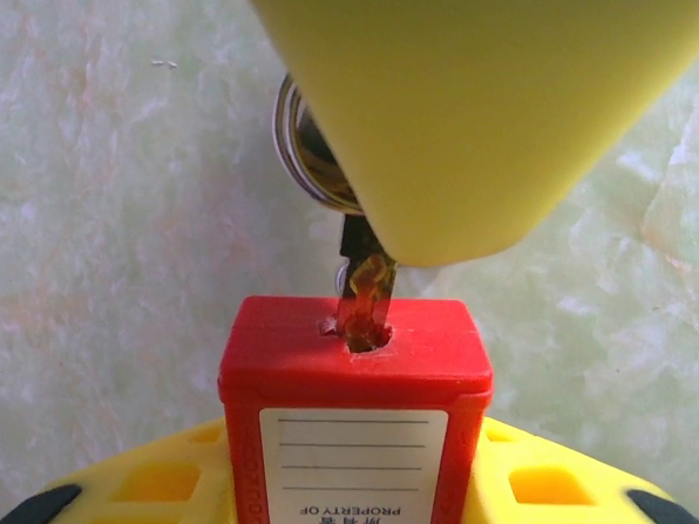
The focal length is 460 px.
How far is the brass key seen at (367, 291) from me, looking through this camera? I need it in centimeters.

About 6.5cm

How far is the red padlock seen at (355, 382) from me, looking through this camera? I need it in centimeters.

About 6.2cm

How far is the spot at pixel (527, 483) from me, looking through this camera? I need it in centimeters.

About 6.7cm

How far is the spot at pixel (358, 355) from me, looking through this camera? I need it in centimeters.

About 6.5cm

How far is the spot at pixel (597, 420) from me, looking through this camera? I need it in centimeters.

About 27.4cm

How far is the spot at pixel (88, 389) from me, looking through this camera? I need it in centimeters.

About 42.7cm

